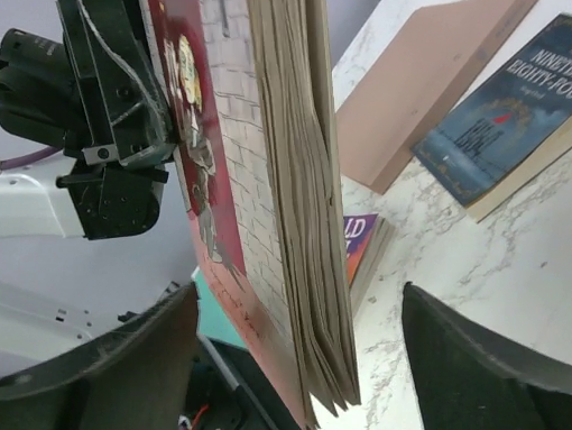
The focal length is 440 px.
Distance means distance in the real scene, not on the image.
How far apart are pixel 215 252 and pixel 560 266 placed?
289 mm

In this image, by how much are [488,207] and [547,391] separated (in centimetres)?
37.4

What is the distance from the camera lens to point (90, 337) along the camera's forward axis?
1.517ft

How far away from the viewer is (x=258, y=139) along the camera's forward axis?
103 millimetres

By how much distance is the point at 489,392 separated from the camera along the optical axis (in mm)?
78

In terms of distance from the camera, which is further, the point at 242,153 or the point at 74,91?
the point at 74,91

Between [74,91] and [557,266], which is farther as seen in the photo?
[557,266]

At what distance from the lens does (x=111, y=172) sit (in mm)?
332

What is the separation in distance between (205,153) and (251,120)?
52 mm

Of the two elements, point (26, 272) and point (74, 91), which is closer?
point (74, 91)

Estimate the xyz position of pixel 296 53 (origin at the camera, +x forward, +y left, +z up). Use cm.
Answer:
(9.4, -0.2, 3.4)

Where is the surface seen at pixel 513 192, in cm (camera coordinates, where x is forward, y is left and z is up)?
(39.7, -21.1, 2.1)

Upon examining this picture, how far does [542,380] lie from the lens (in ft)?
0.23

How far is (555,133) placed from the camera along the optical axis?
373 millimetres

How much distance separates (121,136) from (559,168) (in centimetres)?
35.8

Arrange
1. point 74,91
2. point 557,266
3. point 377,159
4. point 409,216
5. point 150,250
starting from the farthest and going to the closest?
point 150,250
point 377,159
point 409,216
point 557,266
point 74,91

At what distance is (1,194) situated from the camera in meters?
0.35

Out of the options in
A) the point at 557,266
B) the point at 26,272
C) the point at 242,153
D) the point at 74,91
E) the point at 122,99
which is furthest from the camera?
the point at 26,272

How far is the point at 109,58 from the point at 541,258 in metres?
0.34

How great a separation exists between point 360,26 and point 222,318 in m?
0.65

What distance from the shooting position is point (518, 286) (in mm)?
348

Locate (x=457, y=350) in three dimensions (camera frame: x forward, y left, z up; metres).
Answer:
(0.095, -0.038, -0.030)

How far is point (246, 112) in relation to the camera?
106 mm
